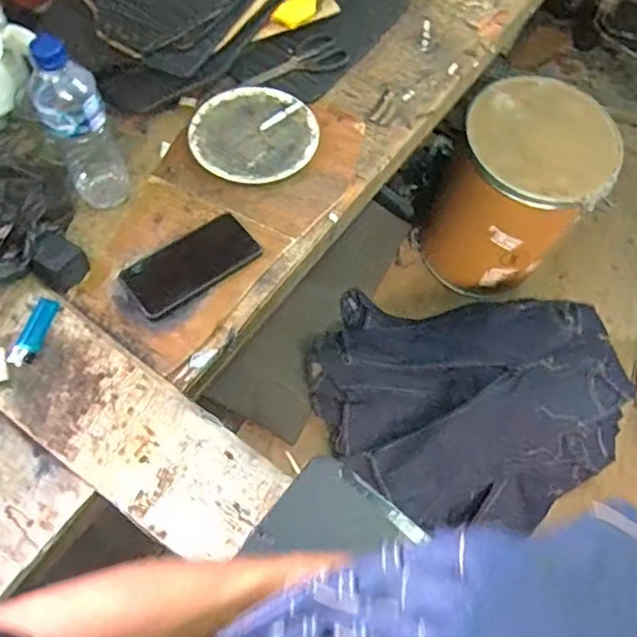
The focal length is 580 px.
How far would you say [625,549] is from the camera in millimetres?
245

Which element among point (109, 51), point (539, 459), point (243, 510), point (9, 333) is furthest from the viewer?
point (539, 459)

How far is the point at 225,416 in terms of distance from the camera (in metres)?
1.444

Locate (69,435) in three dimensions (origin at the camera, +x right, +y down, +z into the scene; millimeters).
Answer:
(-260, 122, 612)

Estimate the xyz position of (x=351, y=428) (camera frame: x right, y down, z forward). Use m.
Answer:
(0.082, 0.272, 1.431)

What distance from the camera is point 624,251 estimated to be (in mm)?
1741

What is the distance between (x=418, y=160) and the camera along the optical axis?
175.4 centimetres

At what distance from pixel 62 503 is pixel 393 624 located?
0.440 metres

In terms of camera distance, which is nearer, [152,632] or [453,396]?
[152,632]

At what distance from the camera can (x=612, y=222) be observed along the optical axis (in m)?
1.769

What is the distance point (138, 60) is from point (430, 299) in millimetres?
1199

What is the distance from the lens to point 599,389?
1.302 meters

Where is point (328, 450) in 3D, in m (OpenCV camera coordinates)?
(0.025, 0.331, 1.457)

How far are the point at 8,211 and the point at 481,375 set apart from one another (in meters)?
1.050

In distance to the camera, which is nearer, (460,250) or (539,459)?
(539,459)

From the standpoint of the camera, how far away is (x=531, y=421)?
4.377 ft

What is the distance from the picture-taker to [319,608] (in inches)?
11.88

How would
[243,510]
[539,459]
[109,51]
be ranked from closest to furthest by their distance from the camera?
1. [243,510]
2. [109,51]
3. [539,459]

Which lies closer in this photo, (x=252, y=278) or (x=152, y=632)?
(x=152, y=632)

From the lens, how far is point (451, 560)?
27.6cm

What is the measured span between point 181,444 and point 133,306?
0.182m

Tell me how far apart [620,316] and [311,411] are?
3.129 feet

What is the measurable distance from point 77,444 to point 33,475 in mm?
56
